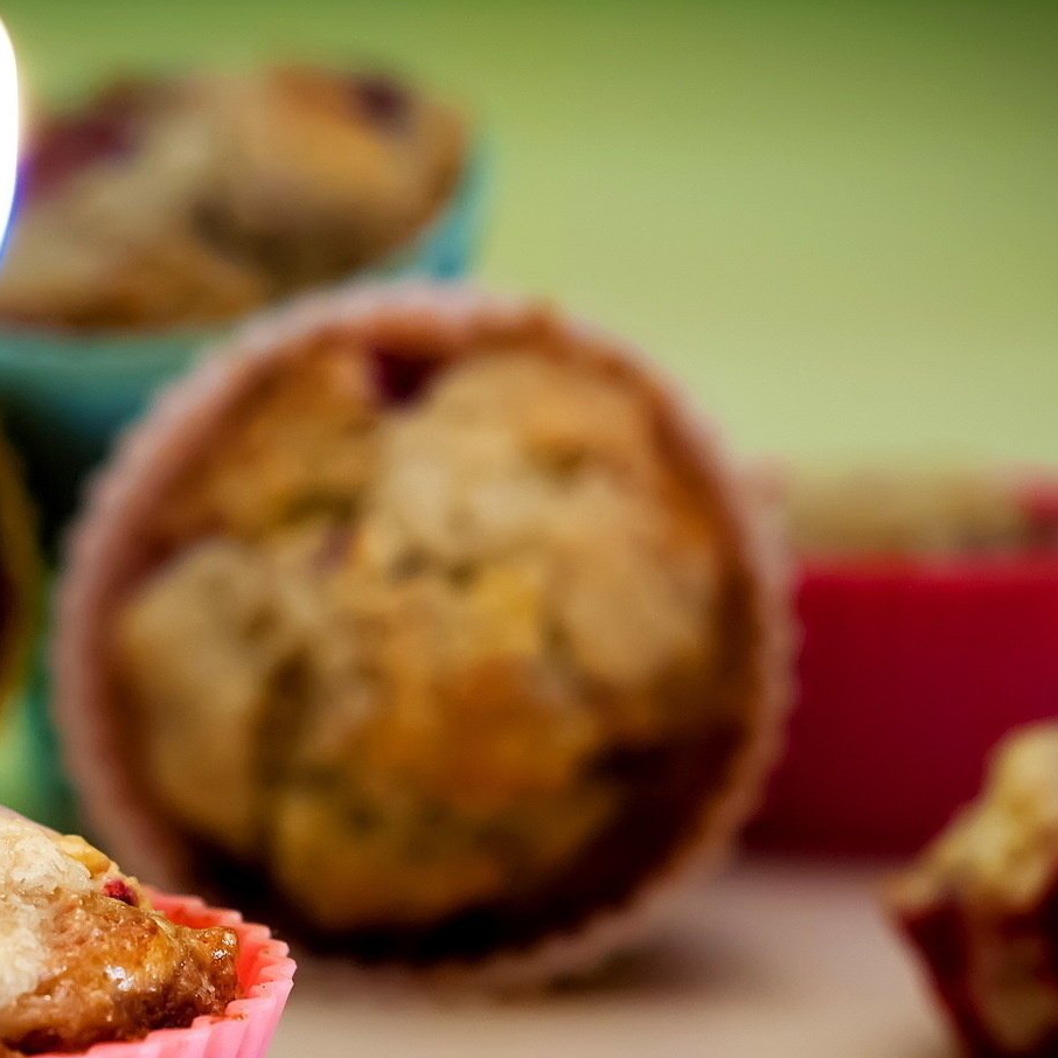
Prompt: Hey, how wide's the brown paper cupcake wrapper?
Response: 70 mm

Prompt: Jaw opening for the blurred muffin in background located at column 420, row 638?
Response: 68 mm

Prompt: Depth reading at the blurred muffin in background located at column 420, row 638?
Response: 315 mm

